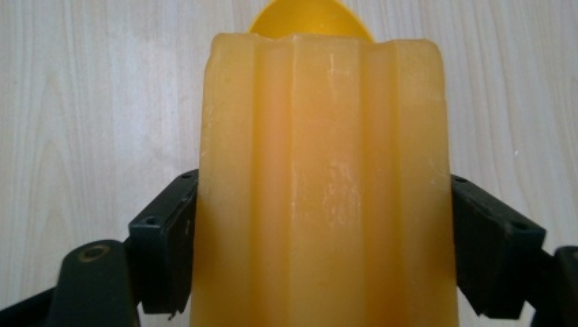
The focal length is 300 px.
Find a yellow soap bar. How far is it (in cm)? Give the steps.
Pixel: (323, 235)
Endpoints: (199, 180), (449, 180)
Apparent size = 449 - 199 = 250 px
Real size ~ 6.6 cm
Distance = focal length * real size / apparent size = 300 * 6.6 / 250 = 7.9 cm
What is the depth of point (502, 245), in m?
0.063
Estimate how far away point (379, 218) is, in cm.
7.6
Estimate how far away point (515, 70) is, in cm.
20.6
